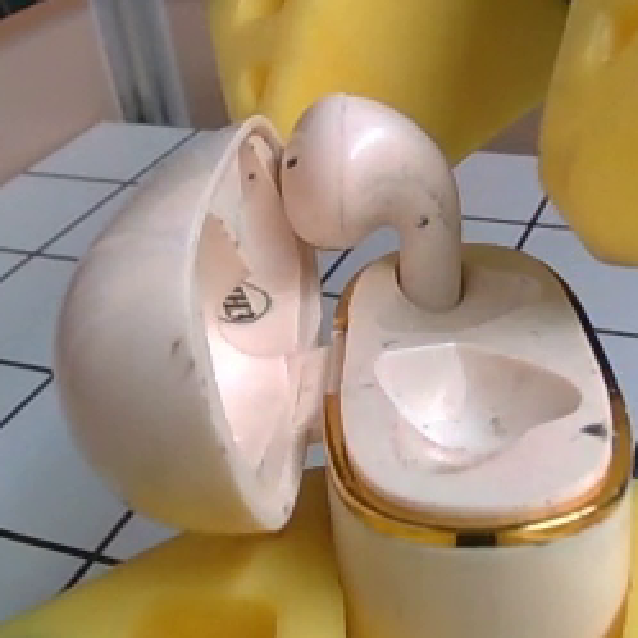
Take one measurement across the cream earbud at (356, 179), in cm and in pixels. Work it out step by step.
Real size ~ 1.8 cm
Opposite edges: (290, 141), (459, 238)
Size in the image = sqrt((459 - 290)**2 + (238 - 141)**2) = 195 px
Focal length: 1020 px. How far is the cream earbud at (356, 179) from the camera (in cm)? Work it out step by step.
Depth = focal length * real size / size in the image = 1020 * 1.8 / 195 = 9.4 cm
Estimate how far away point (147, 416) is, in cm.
7.0
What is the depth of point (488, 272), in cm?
9.8
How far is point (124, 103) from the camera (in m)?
0.86
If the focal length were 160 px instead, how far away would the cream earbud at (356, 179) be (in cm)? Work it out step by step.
Depth = focal length * real size / size in the image = 160 * 1.8 / 195 = 1.5 cm
